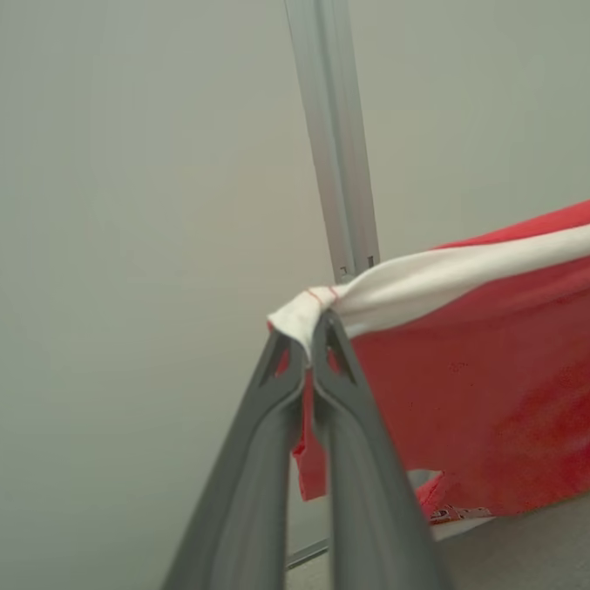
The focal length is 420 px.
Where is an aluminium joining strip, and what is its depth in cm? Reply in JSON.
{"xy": [338, 172], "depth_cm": 49.6}
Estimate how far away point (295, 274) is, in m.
0.51
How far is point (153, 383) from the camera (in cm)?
49.5
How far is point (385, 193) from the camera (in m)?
0.53
